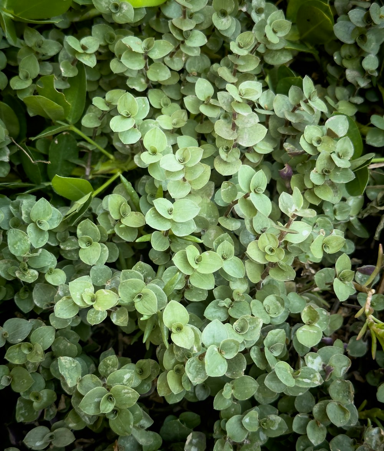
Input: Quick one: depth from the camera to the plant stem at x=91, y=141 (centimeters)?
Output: Around 27.9 cm
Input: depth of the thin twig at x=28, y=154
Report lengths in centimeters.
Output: Around 27.5 cm
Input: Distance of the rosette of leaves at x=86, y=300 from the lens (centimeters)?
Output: Around 23.5 cm
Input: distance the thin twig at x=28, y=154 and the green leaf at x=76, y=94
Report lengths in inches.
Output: Around 1.4 in
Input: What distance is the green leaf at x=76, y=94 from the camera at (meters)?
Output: Around 0.281 m
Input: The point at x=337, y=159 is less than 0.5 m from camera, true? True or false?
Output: True
